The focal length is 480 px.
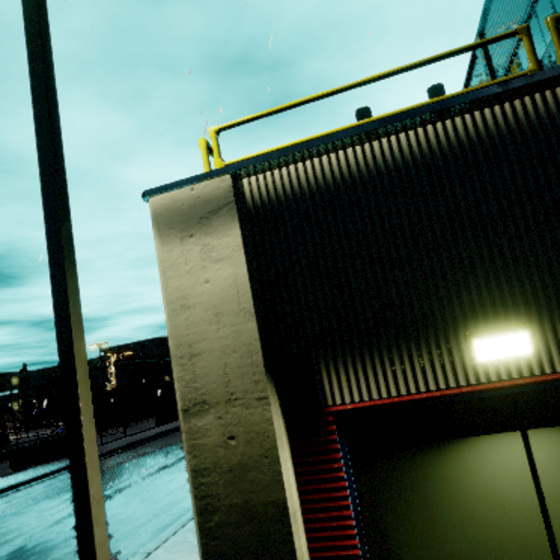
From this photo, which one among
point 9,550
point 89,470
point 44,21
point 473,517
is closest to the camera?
point 89,470

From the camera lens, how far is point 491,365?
425 centimetres

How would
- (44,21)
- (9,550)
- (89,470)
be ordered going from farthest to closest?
(9,550)
(44,21)
(89,470)

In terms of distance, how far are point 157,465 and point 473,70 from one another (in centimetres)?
2297

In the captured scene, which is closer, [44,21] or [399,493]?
[399,493]

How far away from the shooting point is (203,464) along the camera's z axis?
4480mm

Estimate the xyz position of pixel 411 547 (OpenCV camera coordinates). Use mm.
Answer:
(1144, 2372, 4302)

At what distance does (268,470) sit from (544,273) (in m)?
2.94

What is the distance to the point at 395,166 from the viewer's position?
468cm

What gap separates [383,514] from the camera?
439 cm

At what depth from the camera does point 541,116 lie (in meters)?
4.45

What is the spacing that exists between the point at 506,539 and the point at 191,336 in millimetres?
3259

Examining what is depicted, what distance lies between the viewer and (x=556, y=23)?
5154 mm

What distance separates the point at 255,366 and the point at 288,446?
0.81 m

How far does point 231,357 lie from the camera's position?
4562mm

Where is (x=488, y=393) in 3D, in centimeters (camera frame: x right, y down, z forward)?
(178, 99, 428)

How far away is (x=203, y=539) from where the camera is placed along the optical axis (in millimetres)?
4379

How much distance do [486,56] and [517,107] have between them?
1873 centimetres

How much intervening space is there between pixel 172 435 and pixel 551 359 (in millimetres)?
31094

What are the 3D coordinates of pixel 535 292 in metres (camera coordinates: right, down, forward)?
(2.14, 0.12, 4.26)

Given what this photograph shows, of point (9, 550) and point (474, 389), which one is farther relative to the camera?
point (9, 550)

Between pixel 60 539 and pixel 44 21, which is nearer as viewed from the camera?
pixel 44 21

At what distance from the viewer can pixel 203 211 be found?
15.9 feet
